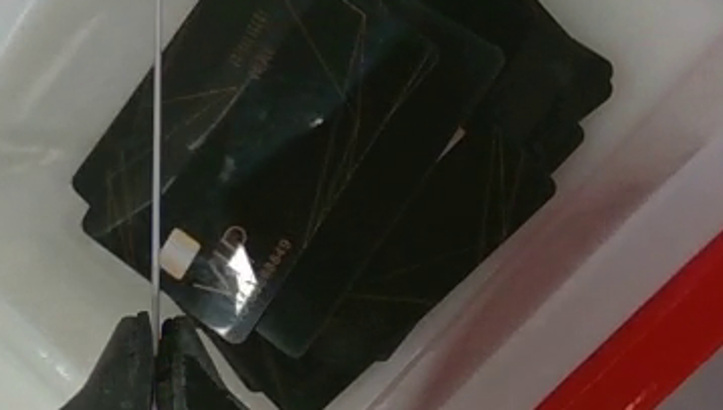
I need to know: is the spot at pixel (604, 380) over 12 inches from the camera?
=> no
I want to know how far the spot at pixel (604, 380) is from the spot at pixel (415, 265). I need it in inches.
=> 3
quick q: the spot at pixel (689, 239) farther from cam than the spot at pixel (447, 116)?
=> no
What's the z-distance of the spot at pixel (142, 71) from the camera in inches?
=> 9
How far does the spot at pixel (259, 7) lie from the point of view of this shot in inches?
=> 8
